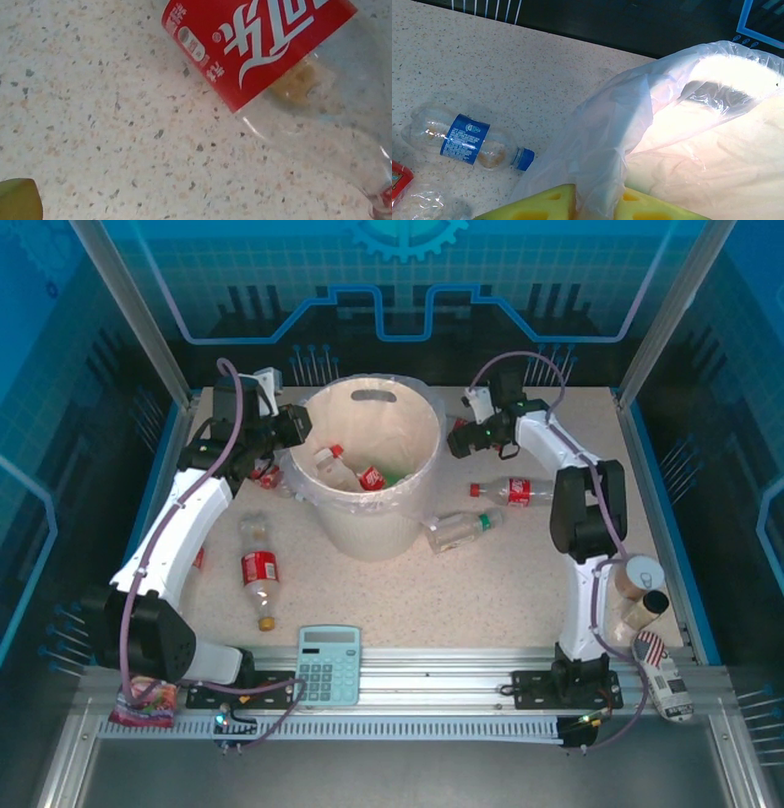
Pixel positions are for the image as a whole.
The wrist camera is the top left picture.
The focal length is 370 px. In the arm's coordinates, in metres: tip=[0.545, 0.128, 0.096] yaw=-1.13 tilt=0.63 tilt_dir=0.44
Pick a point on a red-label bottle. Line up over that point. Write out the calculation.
Red-label bottle: pixel (260, 25)
Where the gripper would land: (220, 164)
Offset right in the picture ≈ 0.015 m
Offset up in the picture ≈ 0.050 m
Picture right, in the arm's axes = (cos(yaw), sin(yaw)) = (cos(-1.13), sin(-1.13)) = (0.427, -0.904)
Picture up, in the arm's axes = (-sin(yaw), cos(yaw)) = (0.904, 0.427)
Move = offset right × picture right + offset up × picture up = 0.015 × (0.427, -0.904) + 0.050 × (0.904, 0.427) = (0.052, 0.008) m
Target = tip + move = (0.545, 0.128) + (0.052, 0.008) = (0.597, 0.136) m
Length of the move = √(0.052² + 0.008²) = 0.053 m
Lined up before the move (within 0.02 m)? 0.053 ≥ 0.02, so no
